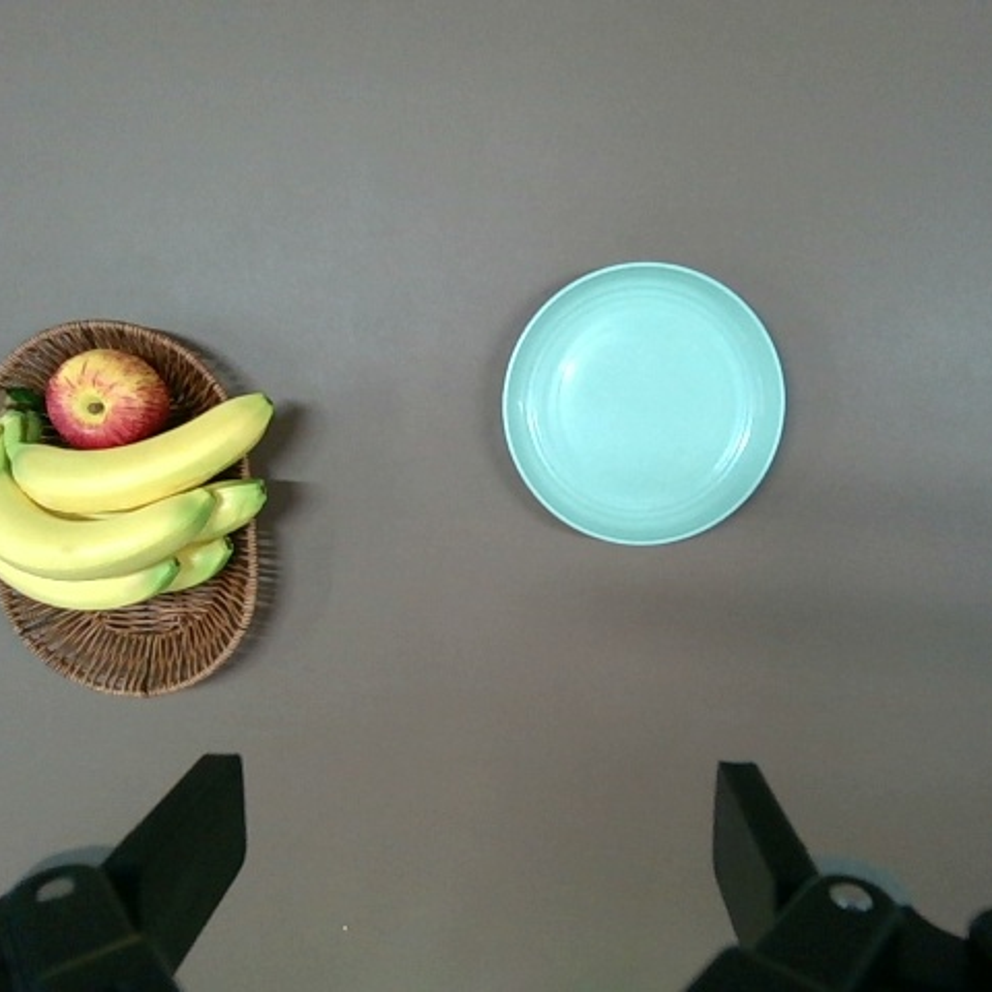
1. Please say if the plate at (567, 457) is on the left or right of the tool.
right
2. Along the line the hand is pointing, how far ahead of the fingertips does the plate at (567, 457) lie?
17.0in
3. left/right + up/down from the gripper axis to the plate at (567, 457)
1.4in right, then 2.3in up
